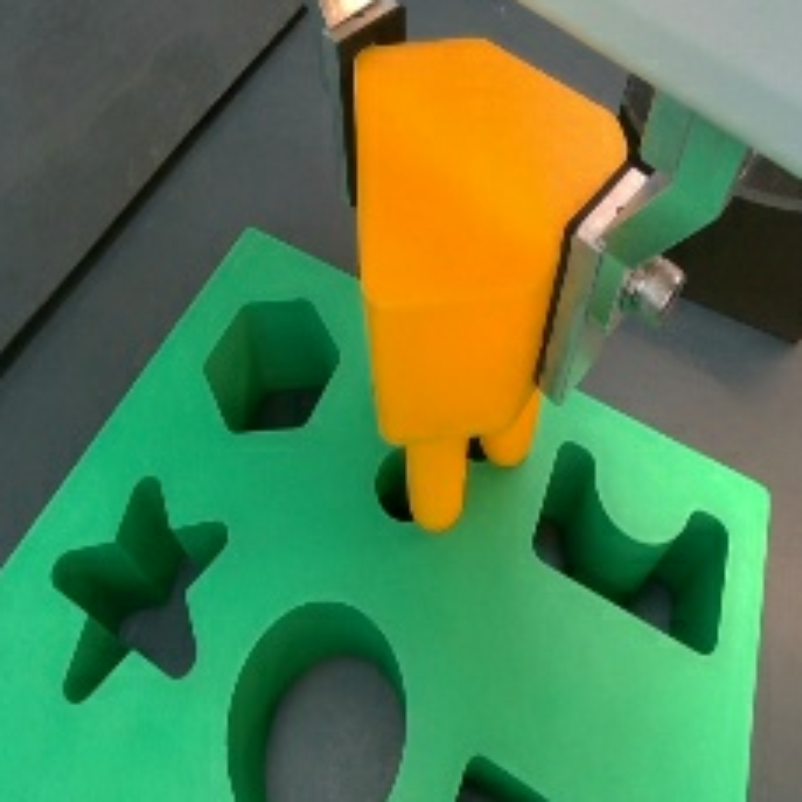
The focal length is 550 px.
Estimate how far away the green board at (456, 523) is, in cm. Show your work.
True span ≈ 25.3 cm
Edge pixels: (36, 523), (765, 523)
Span in pixels = 765 − 36 = 729 px
Distance from the camera = focal length × true span ÷ span in pixels = 550 × 25.3 ÷ 729 = 19.1 cm
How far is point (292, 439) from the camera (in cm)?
20.3
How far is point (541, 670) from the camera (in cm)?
16.9
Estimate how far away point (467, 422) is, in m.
0.14
